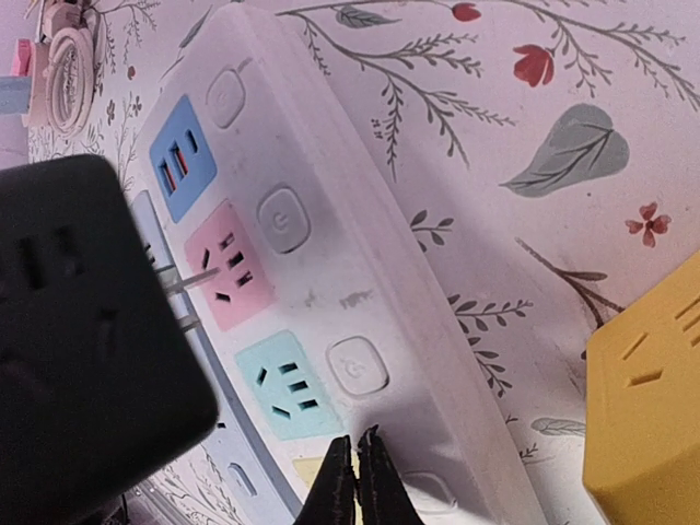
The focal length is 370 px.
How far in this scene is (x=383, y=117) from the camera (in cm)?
10.5

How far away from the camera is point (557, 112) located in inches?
3.10

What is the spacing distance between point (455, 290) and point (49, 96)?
1.251 feet

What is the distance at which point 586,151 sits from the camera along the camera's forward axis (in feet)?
0.253

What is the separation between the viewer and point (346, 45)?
106mm

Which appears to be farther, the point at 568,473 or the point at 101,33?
the point at 101,33

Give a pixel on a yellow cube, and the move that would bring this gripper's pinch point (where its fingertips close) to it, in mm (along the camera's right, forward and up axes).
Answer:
(645,405), offset (46, -50, 29)

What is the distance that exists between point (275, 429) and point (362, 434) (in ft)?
0.130

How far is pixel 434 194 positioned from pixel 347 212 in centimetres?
3.1

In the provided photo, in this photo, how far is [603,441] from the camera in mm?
45

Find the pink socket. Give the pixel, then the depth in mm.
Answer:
(224, 268), 111 mm

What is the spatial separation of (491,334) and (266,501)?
121 millimetres

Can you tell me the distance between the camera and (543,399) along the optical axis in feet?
0.312

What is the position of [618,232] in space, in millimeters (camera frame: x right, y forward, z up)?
(66, 77, 7)

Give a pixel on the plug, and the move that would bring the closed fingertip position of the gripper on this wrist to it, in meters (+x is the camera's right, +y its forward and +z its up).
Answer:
[77, 328], offset (-0.040, -0.051, 0.043)

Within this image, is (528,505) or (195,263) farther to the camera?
(195,263)

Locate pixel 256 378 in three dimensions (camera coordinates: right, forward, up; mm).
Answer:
(-31, 115, -39)

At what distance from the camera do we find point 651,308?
0.066 metres

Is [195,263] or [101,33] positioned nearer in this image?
[195,263]

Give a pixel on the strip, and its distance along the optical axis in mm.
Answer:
[328,284], 90 mm

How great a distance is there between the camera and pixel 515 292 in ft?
0.311
